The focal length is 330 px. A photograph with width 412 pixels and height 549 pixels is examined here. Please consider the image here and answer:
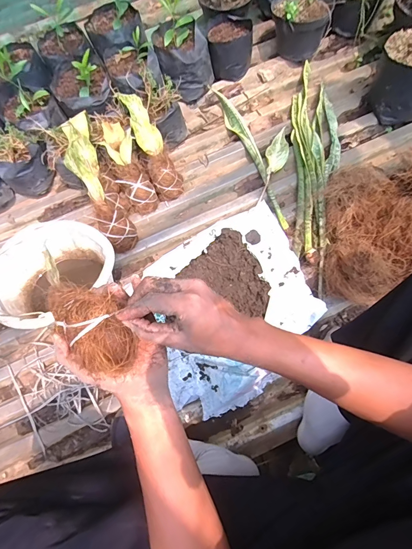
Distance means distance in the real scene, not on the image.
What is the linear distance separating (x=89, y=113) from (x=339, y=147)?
2.160ft

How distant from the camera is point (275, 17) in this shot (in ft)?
3.172

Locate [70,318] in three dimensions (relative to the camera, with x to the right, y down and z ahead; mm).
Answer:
(-145, 47, 357)

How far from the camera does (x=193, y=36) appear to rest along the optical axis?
93.2 centimetres

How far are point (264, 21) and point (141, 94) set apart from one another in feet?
1.714

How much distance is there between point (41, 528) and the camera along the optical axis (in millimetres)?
336

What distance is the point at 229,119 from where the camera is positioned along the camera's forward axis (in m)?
0.957

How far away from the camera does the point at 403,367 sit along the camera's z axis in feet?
1.153

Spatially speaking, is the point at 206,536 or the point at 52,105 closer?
the point at 206,536

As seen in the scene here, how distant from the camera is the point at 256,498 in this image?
0.488 meters

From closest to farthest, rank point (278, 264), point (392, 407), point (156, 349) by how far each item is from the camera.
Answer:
point (392, 407) → point (156, 349) → point (278, 264)

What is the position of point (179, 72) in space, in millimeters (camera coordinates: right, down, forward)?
(-72, -555, 916)

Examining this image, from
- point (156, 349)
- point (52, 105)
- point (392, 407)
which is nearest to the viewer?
point (392, 407)

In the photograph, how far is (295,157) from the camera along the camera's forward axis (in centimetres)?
88.7

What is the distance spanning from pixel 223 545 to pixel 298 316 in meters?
0.438

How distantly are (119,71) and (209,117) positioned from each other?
0.903 feet

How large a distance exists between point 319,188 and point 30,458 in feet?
2.927

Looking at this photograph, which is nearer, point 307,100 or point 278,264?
point 278,264

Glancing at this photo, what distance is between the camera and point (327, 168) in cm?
86.4

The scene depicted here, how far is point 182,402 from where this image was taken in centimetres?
68.8

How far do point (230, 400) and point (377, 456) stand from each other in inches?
10.83

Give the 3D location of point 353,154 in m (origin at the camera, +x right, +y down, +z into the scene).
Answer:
(0.397, -0.324, 0.897)

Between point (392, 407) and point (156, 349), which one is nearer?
point (392, 407)
